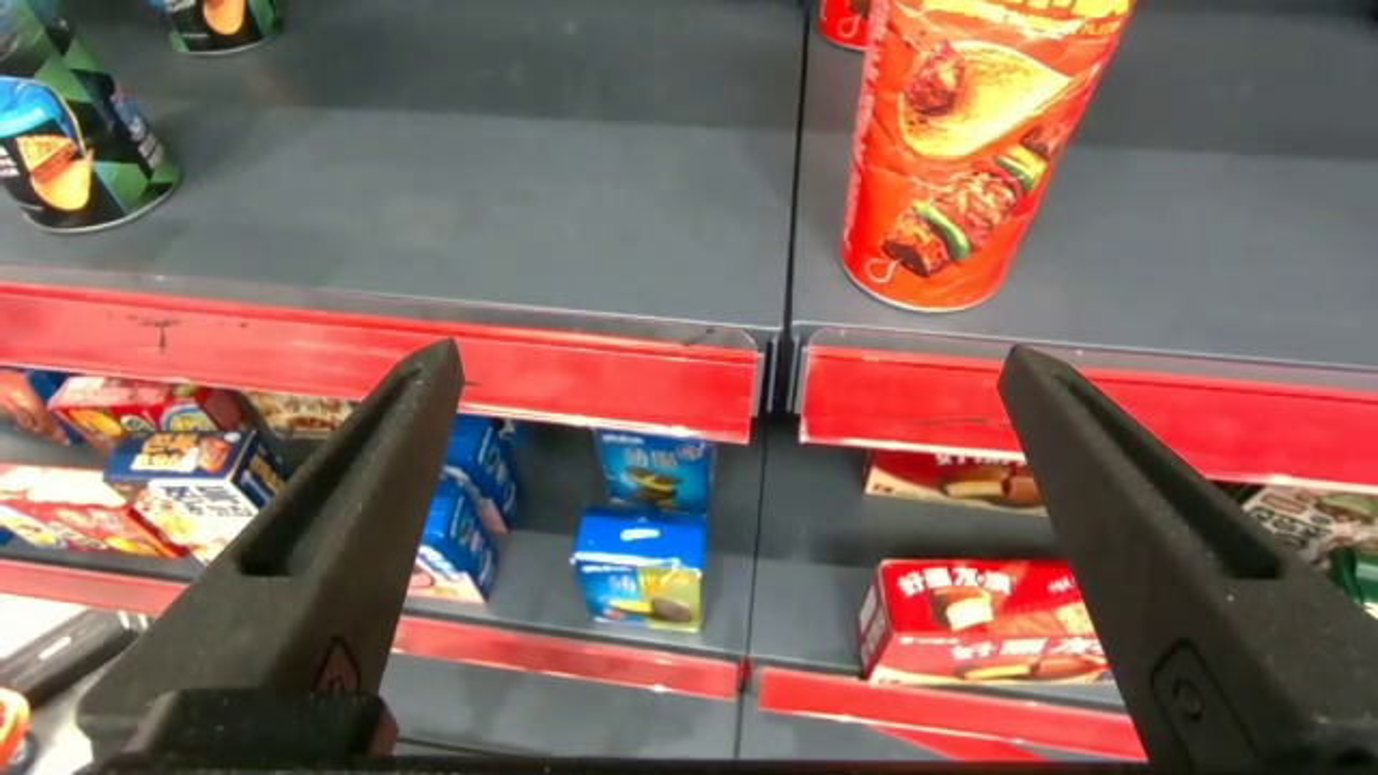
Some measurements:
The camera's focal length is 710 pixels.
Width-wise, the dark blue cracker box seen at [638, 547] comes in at 0.091 metres.
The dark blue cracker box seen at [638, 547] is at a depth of 0.497 metres.
